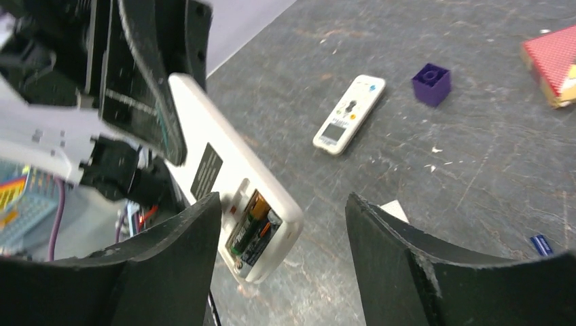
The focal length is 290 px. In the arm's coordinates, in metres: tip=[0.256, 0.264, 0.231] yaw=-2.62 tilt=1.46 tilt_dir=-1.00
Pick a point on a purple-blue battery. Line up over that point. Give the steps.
Purple-blue battery: at (538, 240)
Spot straight below the gripper: (283, 196)
Offset right in the image ≈ 0.153 m
Offset up in the image ≈ 0.015 m (measured in the arm's xy plane; from this camera angle, the point appears below the landing spot)
Image right, in the arm's axes = (cos(yaw), sin(yaw)) = (cos(-2.62), sin(-2.62)) = (-0.867, -0.498)
Image up, in the arm's axes = (-sin(yaw), cos(yaw)) = (0.498, -0.867)
Move = offset right × image right + offset up × image up = 0.153 × (-0.867, -0.498) + 0.015 × (0.498, -0.867) = (-0.125, -0.089) m
New position = tip + move = (0.256, 0.264) + (-0.125, -0.089) = (0.131, 0.175) m
Distance to move = √((-0.125)² + (-0.089)²) = 0.153 m
Already lined up (within 0.02 m)? 0.153 ≥ 0.02, so no
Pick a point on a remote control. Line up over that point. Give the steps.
Remote control: at (348, 115)
Spot straight below the gripper: (283, 196)
Offset right in the image ≈ 0.004 m
Offset up in the image ≈ 0.213 m
Image right, in the arm's axes = (cos(yaw), sin(yaw)) = (cos(-2.62), sin(-2.62)) = (-0.867, -0.498)
Image up, in the arm's axes = (-sin(yaw), cos(yaw)) = (0.498, -0.867)
Move = offset right × image right + offset up × image up = 0.004 × (-0.867, -0.498) + 0.213 × (0.498, -0.867) = (0.103, -0.187) m
New position = tip + move = (0.256, 0.264) + (0.103, -0.187) = (0.359, 0.077) m
Distance to move = √(0.103² + (-0.187)²) = 0.213 m
Already lined up (within 0.02 m)? 0.213 ≥ 0.02, so no
